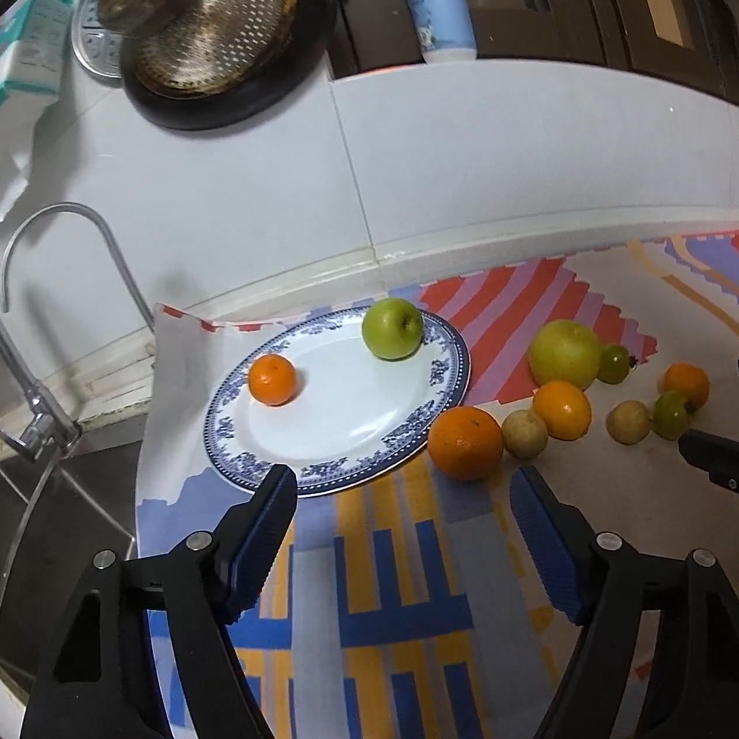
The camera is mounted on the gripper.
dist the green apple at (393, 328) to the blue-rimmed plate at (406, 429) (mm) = 86
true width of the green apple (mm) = 50
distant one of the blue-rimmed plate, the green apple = green apple
